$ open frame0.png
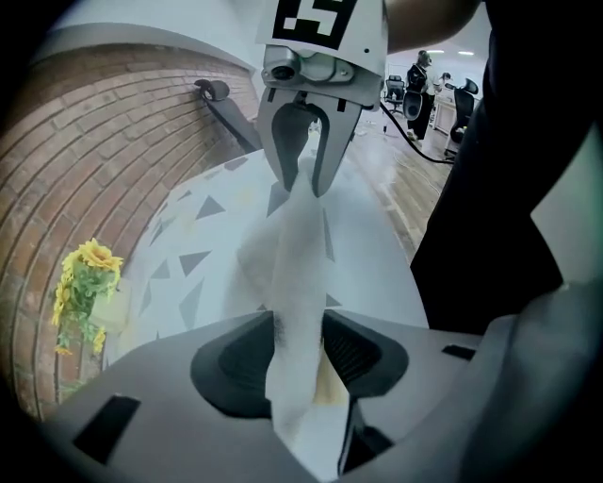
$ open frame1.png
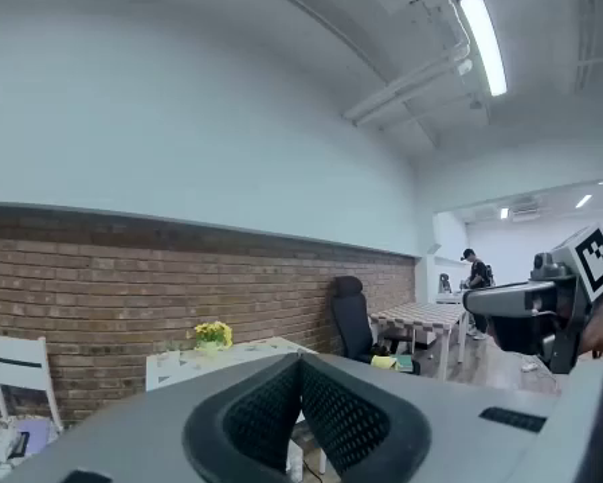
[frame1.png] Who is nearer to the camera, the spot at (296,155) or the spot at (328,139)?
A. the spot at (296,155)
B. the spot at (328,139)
A
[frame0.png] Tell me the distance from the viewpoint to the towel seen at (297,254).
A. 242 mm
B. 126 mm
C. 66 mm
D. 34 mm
B
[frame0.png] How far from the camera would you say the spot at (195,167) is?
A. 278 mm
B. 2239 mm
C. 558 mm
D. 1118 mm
C
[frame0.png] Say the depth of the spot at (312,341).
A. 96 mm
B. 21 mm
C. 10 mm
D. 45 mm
A
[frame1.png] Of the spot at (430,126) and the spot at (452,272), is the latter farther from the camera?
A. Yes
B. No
A
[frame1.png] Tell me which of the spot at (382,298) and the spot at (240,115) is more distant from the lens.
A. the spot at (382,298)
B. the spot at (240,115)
A
